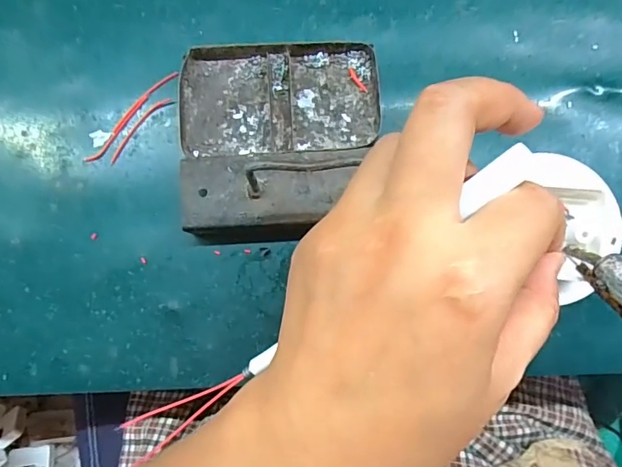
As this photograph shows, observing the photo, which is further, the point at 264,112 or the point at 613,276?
the point at 264,112

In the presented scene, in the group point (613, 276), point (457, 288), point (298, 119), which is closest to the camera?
point (457, 288)

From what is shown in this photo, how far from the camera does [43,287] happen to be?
271mm

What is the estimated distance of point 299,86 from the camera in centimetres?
26.8

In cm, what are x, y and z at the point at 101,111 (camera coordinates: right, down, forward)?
(-12.5, -7.3, 27.8)

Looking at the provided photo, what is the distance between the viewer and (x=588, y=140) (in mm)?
269

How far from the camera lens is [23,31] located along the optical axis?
0.283 m

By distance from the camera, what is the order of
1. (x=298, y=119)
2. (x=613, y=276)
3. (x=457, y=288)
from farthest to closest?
1. (x=298, y=119)
2. (x=613, y=276)
3. (x=457, y=288)

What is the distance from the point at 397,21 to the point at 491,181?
168 mm

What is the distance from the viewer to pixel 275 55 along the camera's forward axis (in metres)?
0.268

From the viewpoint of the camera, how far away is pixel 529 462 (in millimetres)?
334

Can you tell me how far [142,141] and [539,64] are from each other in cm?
23.8

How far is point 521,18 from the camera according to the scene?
276 mm

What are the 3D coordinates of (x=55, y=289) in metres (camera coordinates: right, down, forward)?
(-0.148, 0.032, 0.270)

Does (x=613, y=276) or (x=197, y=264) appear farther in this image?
(x=197, y=264)

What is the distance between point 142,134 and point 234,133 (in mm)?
57

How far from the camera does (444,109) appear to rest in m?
0.136

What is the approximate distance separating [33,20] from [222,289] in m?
0.200

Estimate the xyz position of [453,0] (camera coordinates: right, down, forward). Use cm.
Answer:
(8.5, -13.9, 27.8)

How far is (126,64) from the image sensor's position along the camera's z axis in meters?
0.281

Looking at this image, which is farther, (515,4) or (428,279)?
(515,4)

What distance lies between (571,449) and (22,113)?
44.4cm
